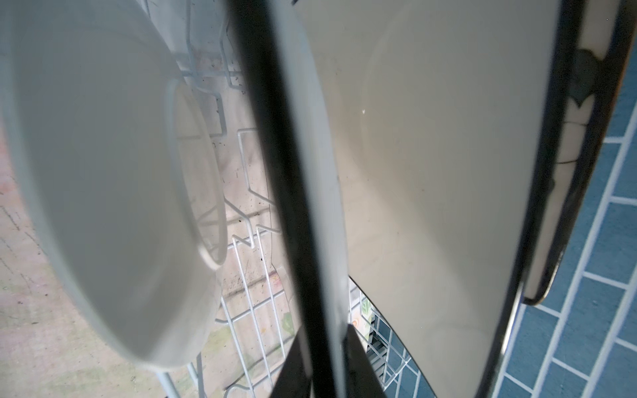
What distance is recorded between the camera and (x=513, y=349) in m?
0.35

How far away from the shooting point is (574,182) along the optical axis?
130mm

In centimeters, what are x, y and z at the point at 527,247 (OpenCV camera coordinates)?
(6.3, 1.1, 7.0)

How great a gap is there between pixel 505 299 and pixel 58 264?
133 millimetres

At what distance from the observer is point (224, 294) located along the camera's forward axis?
0.26 m

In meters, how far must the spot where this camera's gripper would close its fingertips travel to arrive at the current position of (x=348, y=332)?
0.01

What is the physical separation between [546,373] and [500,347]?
1.274 ft

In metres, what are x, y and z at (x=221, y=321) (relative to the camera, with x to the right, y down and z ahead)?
(-0.118, 0.122, 0.258)

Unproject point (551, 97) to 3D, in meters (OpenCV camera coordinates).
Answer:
(0.056, -0.026, 0.056)

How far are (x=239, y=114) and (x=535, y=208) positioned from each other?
0.776ft

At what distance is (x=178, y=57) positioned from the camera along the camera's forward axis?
0.19 meters

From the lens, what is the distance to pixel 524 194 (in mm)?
66

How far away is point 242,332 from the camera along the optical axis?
0.29 meters

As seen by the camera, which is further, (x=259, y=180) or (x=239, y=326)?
(x=239, y=326)

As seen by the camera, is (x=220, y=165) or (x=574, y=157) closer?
(x=574, y=157)

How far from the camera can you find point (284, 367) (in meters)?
0.07

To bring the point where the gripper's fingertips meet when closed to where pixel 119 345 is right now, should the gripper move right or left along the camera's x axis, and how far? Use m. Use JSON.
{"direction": "left", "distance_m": 0.059}

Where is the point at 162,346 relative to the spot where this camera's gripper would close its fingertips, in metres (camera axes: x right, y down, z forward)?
(-0.059, -0.003, -0.012)

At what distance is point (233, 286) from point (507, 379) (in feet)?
1.48

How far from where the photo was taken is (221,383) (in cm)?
28.5

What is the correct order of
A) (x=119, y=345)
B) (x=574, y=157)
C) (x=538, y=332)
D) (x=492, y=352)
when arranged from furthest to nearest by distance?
1. (x=538, y=332)
2. (x=574, y=157)
3. (x=492, y=352)
4. (x=119, y=345)

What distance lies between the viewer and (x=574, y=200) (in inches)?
5.19

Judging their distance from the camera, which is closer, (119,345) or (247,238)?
(119,345)

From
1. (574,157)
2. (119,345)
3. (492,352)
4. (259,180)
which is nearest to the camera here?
(119,345)

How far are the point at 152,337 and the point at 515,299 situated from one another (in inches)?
4.95

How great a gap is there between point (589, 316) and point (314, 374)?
41.6cm

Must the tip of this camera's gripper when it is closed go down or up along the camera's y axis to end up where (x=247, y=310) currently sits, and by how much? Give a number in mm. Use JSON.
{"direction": "down", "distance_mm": 70}
